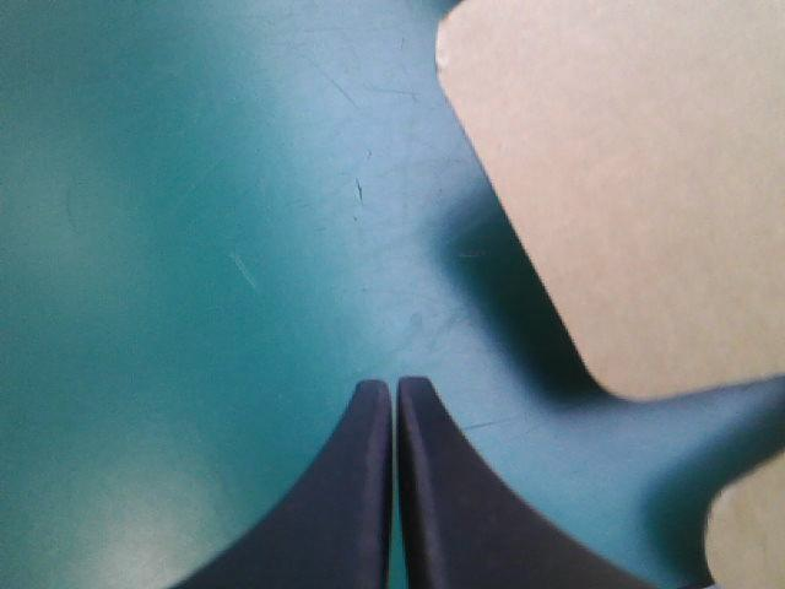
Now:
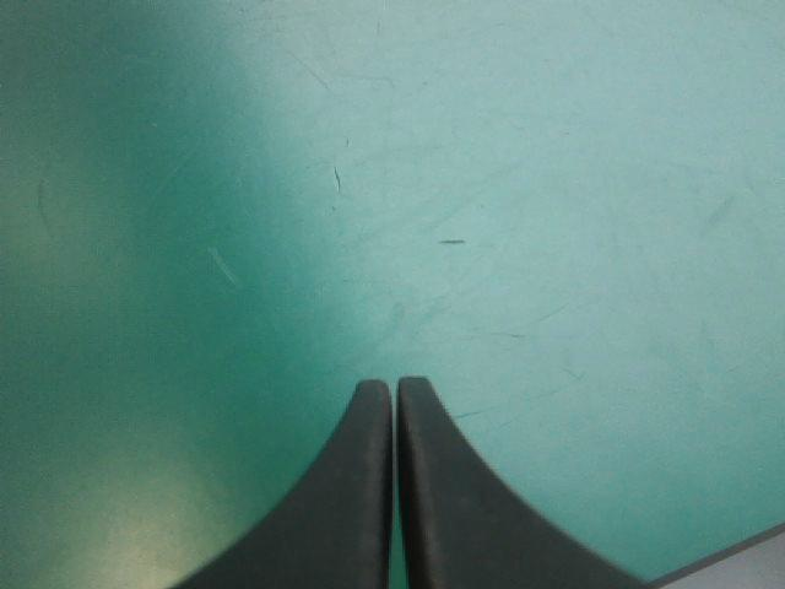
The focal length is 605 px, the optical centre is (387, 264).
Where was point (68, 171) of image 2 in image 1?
[95, 176]
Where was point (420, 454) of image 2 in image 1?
on the gripper
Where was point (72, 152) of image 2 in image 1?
[100, 158]
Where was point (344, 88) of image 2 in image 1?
[366, 101]
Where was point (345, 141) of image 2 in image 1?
[367, 153]
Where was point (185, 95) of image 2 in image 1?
[212, 104]
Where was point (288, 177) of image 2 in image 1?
[311, 186]
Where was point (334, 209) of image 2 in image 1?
[355, 219]
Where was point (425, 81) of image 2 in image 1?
[446, 96]
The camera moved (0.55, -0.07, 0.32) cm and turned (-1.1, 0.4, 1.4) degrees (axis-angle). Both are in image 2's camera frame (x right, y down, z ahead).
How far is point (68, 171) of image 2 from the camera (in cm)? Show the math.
Match in image 1: (95, 176)
Lens distortion: small
Corrected for the turn = (95, 176) rotated by (1.1, -0.4, -1.4) degrees = (87, 171)
Parallax in x = 87 − 68 = 19 px
Pixels from centre = 87 − 387 = -300 px
Depth = (focal length × move right − pixels from centre × move ahead) / parallax = (605 × 0.55 − (-300) × 0.32) / 19 = (332.75 − (-96)) / 19 = 428.75 / 19 = 22.6 cm
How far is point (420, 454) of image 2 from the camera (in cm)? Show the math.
Match in image 1: it moves with the camera, so can't triangulate
Estimated depth ≈ 8.7 cm
